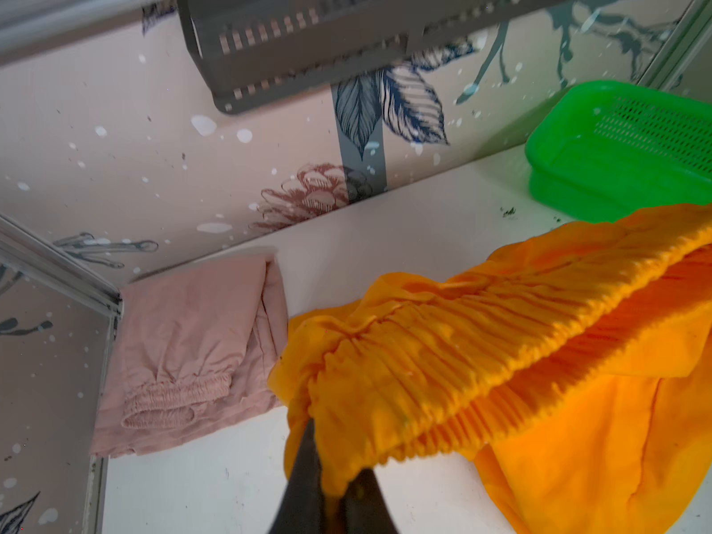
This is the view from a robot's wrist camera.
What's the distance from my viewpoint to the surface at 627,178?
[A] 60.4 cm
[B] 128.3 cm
[A]

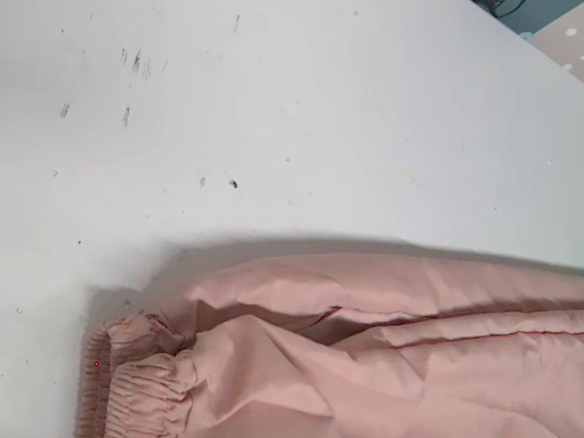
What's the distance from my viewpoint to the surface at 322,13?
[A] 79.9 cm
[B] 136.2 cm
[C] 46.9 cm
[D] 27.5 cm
[C]

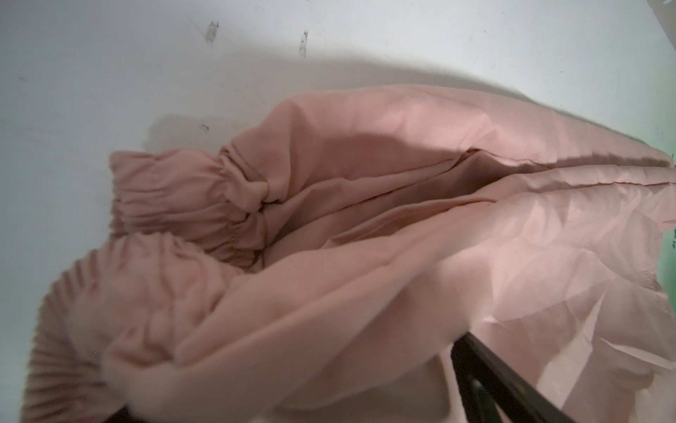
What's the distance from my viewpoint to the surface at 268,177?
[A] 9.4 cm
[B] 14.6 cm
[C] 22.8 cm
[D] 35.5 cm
[A]

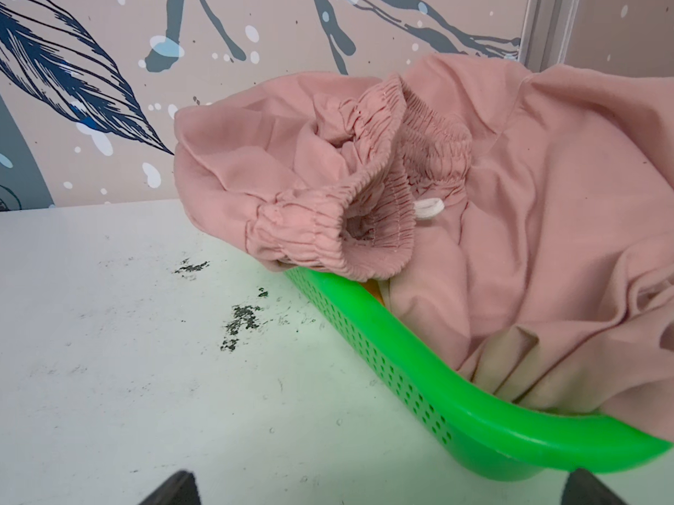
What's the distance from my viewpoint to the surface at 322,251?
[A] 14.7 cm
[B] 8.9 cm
[A]

